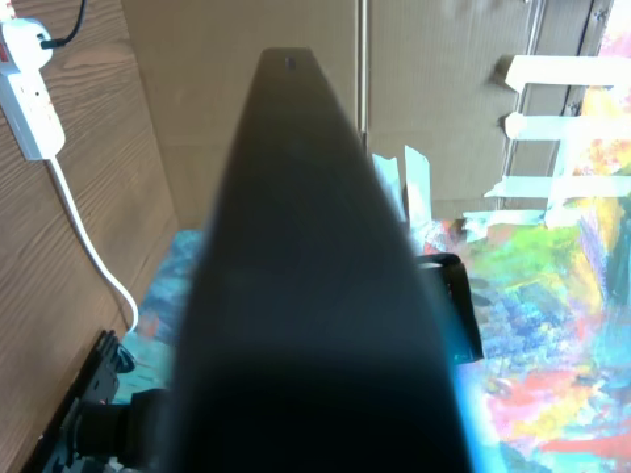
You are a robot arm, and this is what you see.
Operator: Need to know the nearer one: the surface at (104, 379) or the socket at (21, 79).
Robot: the socket at (21, 79)
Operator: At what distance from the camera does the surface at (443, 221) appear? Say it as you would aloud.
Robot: one hundred centimetres
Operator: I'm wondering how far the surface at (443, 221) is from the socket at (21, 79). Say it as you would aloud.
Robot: eighty-four centimetres
